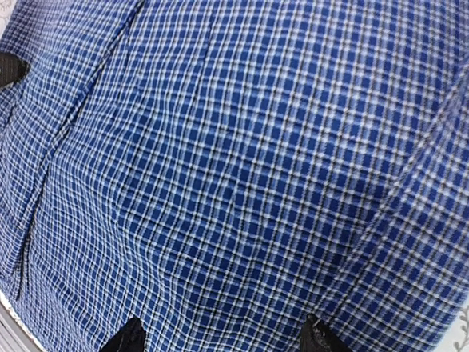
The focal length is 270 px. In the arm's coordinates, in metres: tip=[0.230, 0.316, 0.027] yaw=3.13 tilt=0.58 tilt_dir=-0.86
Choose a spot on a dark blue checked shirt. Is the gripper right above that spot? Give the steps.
Dark blue checked shirt: pixel (214, 171)
Going straight down, the gripper lands at: (236, 313)
Error right in the picture: about -0.009 m
Error up in the picture: about 0.060 m
Picture right, in the arm's axes = (cos(yaw), sin(yaw)) = (cos(3.13), sin(3.13)) = (-1.000, 0.012)
Picture up, in the arm's axes = (-sin(yaw), cos(yaw)) = (-0.012, -1.000)
Move = error right * picture right + error up * picture up = -0.009 * (-1.000, 0.012) + 0.060 * (-0.012, -1.000) = (0.008, -0.060) m
Target = tip + move = (0.230, 0.316) + (0.008, -0.060) = (0.238, 0.256) m
Distance to move = sqrt(0.008^2 + (-0.060)^2) = 0.061 m
Lined up (within 0.02 m)? 0.061 >= 0.02, so no
